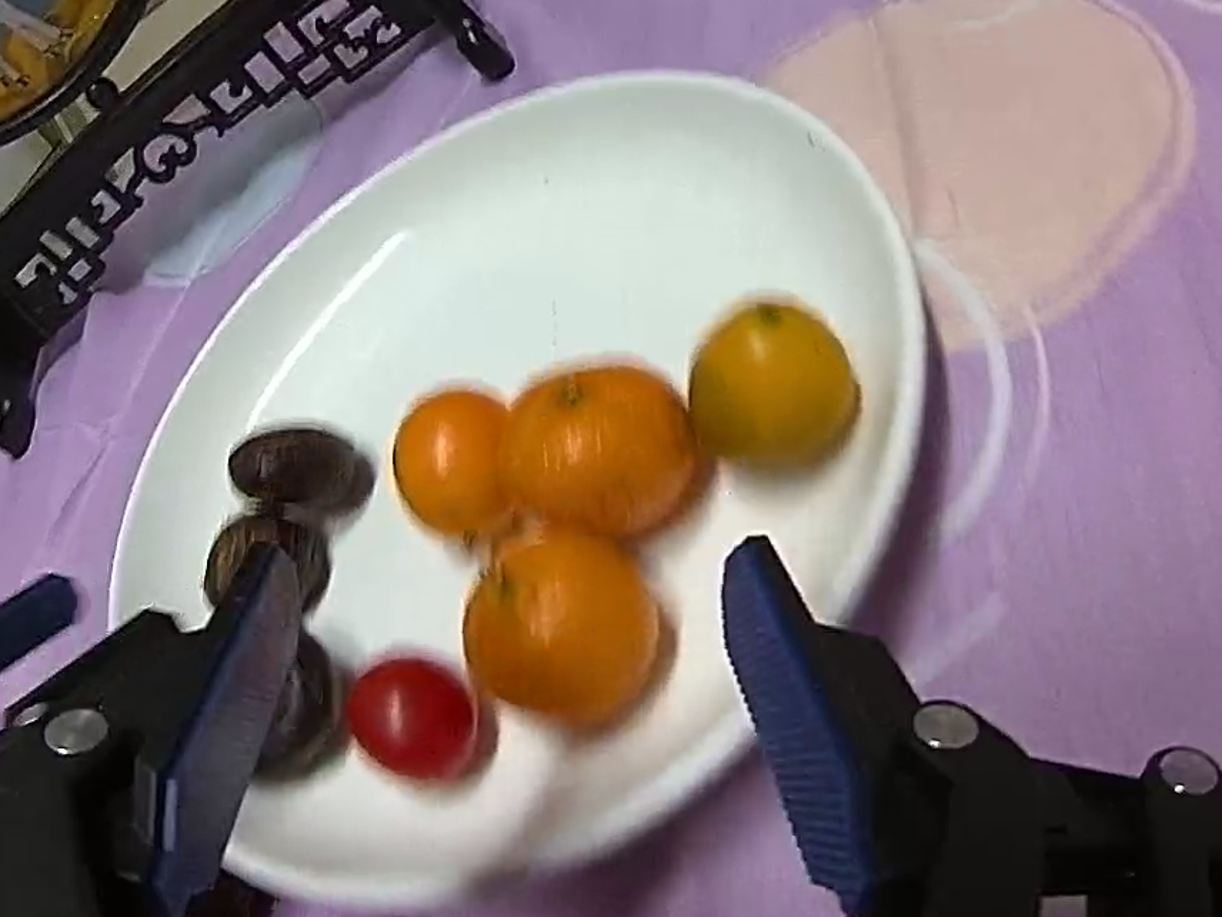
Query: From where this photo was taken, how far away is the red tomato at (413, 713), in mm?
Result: That's 177 mm.
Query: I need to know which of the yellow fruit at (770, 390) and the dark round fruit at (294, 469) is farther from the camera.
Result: The dark round fruit.
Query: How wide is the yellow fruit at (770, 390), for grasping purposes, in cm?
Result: That'd be about 3.6 cm.
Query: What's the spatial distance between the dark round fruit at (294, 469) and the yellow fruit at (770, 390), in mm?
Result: About 142 mm, straight-line.
